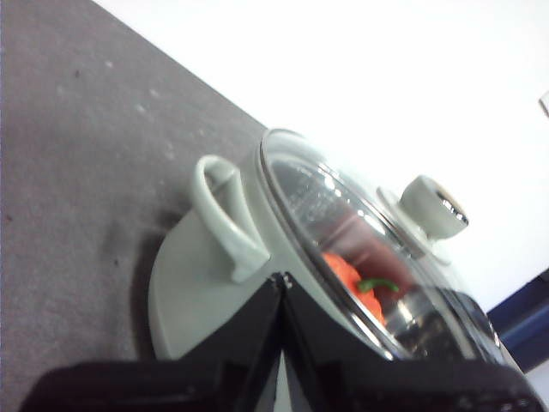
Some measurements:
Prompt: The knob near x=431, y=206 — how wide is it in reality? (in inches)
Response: About 1.2 inches.

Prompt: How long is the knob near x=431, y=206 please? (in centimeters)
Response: About 4.6 centimeters.

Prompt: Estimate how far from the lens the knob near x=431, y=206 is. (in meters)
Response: About 0.258 meters.

